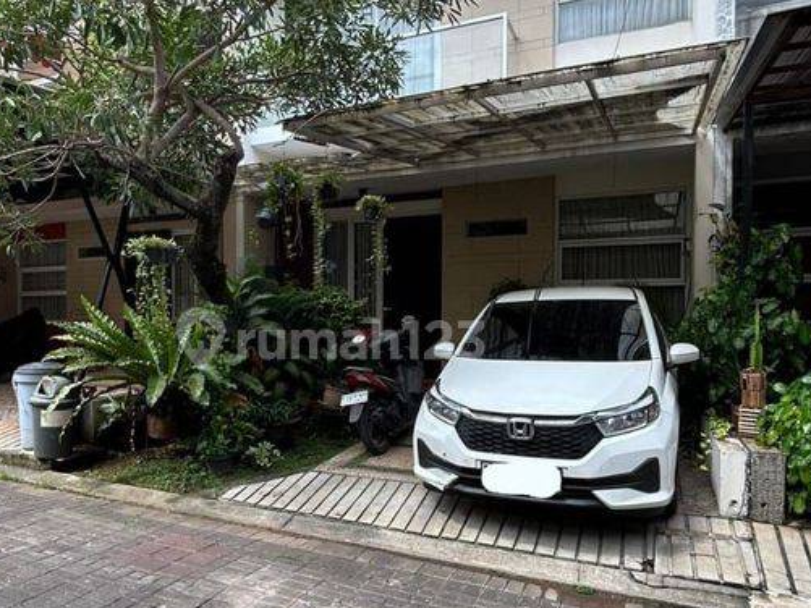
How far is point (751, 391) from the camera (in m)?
4.648
